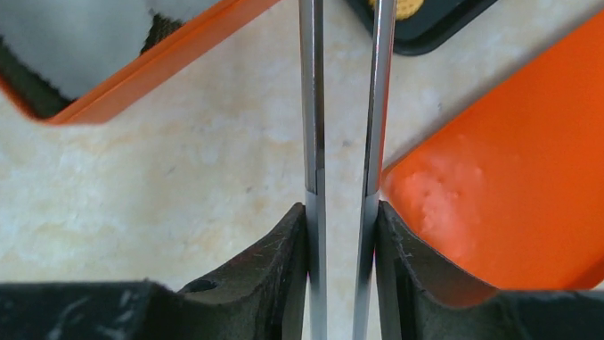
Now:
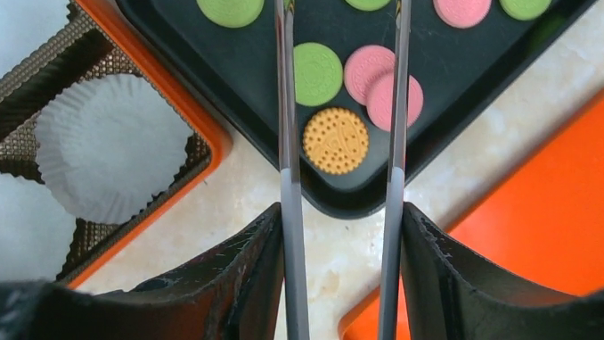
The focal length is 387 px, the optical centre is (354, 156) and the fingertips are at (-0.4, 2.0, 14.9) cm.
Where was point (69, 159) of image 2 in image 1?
out of view
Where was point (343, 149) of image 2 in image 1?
out of view
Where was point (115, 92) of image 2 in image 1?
out of view
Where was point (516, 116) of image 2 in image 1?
out of view
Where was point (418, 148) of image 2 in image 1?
[467, 6]
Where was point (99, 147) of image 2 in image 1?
out of view
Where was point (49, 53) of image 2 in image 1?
out of view
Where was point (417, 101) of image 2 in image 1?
out of view
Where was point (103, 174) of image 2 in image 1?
out of view
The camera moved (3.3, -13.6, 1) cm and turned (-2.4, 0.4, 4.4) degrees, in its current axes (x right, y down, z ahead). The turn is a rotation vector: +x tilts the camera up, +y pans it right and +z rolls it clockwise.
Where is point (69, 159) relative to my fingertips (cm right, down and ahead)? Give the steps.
In image 1: out of view, so can't triangulate
Depth ≈ 25.1 cm
Right of the camera ≈ -18.8 cm
Down from the camera ≈ 0.2 cm
Offset = (right, down, depth) - fingertips = (-18.8, 0.2, 25.1) - (-0.4, 2.0, 14.9) = (-18.4, -1.8, 10.2) cm
If I closed now, would that point be between the fingertips? no
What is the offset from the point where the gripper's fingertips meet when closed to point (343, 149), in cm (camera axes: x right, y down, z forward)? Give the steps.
In image 1: out of view, so can't triangulate
Depth ≈ 28.3 cm
Right of the camera = (x - centre x) × depth / focal length = (343 - 354) × 28.3 / 387 = -0.8 cm
Down from the camera = (y - centre y) × depth / focal length = (149 - 156) × 28.3 / 387 = -0.5 cm
Offset = (right, down, depth) - fingertips = (-0.8, -0.5, 28.3) - (-0.4, 2.0, 14.9) = (-0.4, -2.5, 13.4) cm
If I closed now, would that point be between the fingertips? no
